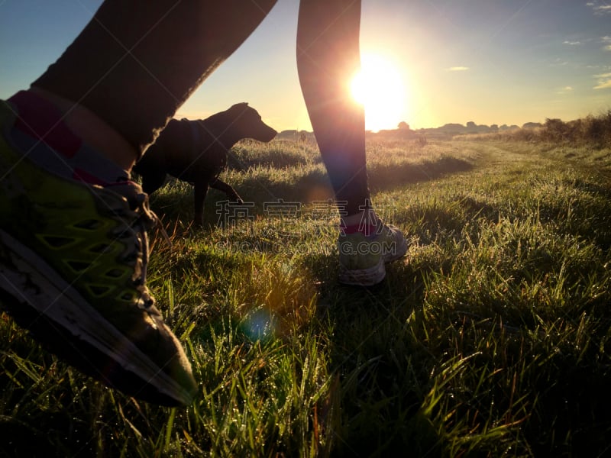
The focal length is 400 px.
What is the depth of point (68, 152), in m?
0.38
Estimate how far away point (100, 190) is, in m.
0.38
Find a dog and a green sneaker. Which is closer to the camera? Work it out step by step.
Dog: at (200, 153), depth ≈ 163.9 cm
Green sneaker: at (369, 253), depth ≈ 72.1 cm
Depths: 72.1 < 163.9
Closer to the camera: green sneaker
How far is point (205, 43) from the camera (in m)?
0.41
